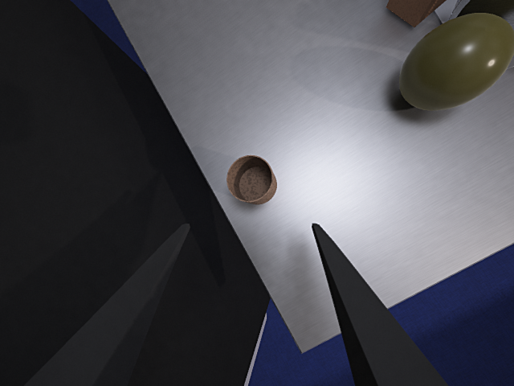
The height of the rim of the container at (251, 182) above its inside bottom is 38 mm.
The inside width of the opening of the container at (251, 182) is 42 mm.
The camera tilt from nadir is 13 deg.
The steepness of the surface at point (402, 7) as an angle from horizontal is 90 deg.
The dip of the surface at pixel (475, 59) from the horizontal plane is 35 deg.
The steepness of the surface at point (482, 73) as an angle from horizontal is 49 deg.
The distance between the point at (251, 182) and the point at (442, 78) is 179 mm.
